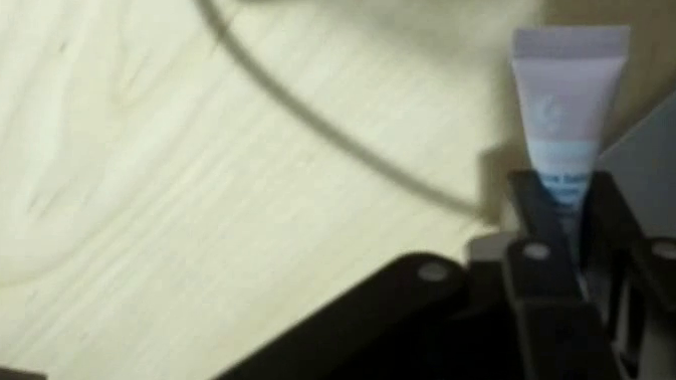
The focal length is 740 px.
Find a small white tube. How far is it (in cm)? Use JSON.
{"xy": [568, 58], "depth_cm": 14.9}
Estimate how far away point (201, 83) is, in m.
0.225
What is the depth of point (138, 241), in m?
0.261
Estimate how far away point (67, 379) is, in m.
0.305
